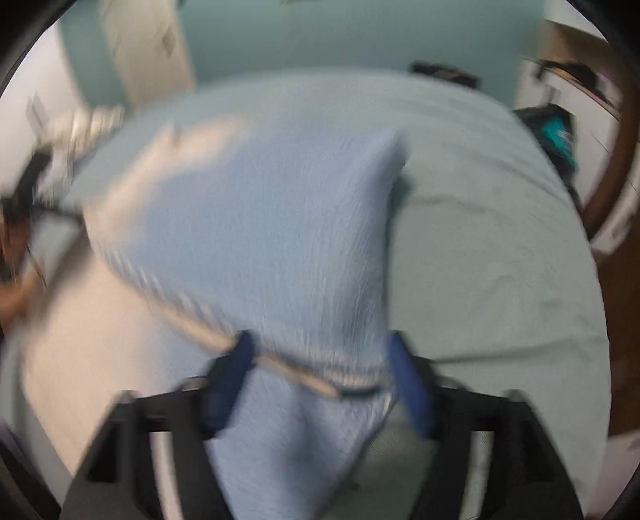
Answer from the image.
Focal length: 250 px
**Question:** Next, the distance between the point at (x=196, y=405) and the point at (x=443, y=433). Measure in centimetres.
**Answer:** About 7.7 cm apart.

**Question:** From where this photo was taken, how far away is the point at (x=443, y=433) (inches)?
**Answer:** Its depth is about 2.2 in.

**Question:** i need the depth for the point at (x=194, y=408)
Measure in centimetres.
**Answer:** It's 6.3 cm away.

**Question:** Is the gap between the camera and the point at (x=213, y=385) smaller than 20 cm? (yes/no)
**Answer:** Yes

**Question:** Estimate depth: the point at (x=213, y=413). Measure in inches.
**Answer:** Its depth is about 2.5 in.

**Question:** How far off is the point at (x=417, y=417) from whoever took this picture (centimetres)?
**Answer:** That's 7.2 cm.

